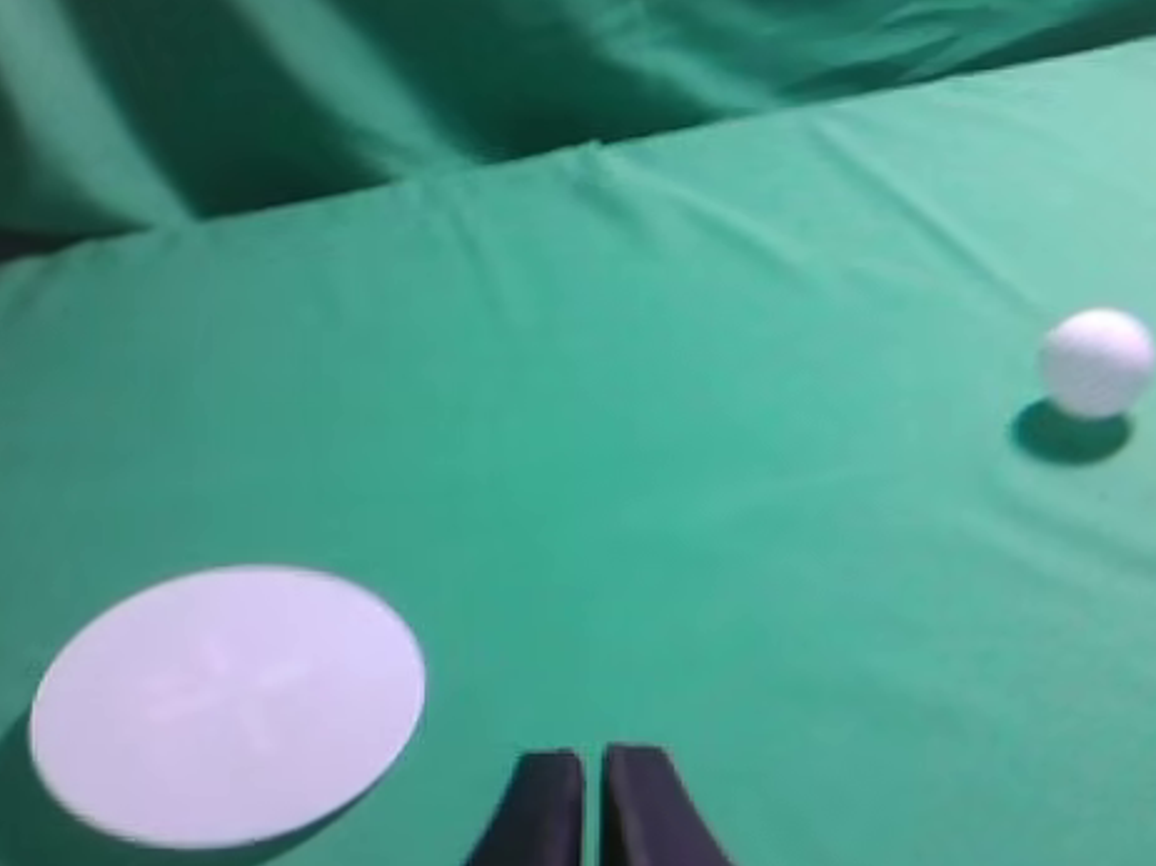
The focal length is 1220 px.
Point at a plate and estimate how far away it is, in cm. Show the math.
Position in the image: (230, 705)
Opposite edges: (31, 757), (423, 659)
Apparent span = √((423 − 31)² + (757 − 659)²) = 404 px
Physical span ≈ 12.0 cm
Distance = focal length × physical span / apparent span = 1220 × 12.0 / 404 = 36.2 cm
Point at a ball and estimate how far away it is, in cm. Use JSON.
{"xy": [1097, 363], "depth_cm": 45.2}
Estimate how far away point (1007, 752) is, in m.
0.35
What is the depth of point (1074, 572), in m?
0.41
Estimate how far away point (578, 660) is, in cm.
39.9
